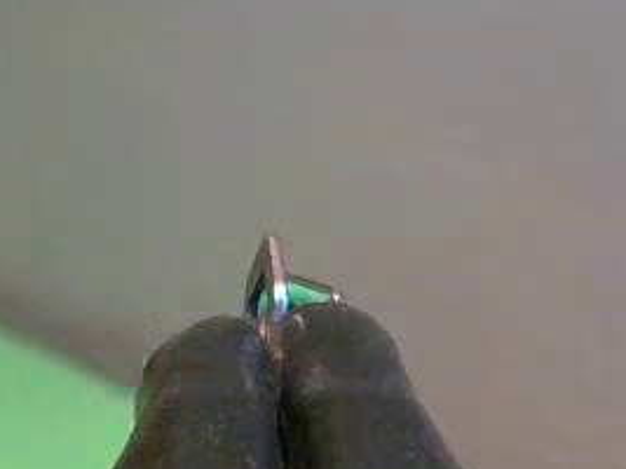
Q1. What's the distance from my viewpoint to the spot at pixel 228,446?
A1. 70 mm

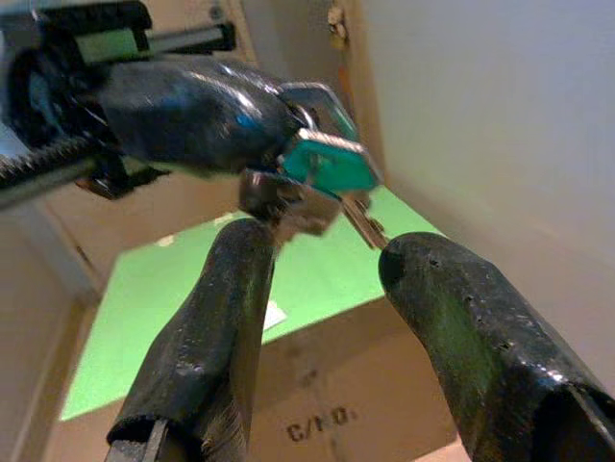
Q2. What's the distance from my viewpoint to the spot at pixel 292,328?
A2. 544 mm

